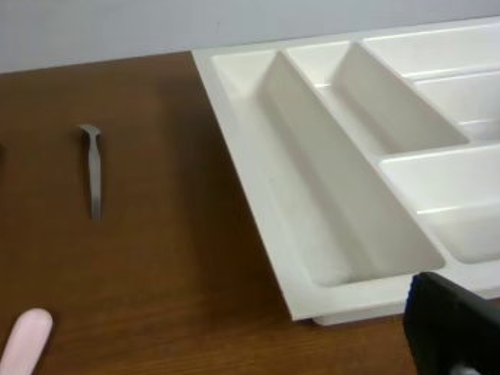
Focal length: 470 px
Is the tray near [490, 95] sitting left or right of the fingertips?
Right.
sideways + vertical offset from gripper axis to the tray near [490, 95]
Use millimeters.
Right by 280 millimetres / down by 86 millimetres.
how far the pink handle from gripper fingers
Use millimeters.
218 millimetres.
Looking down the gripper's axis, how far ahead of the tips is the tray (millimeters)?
334 millimetres.
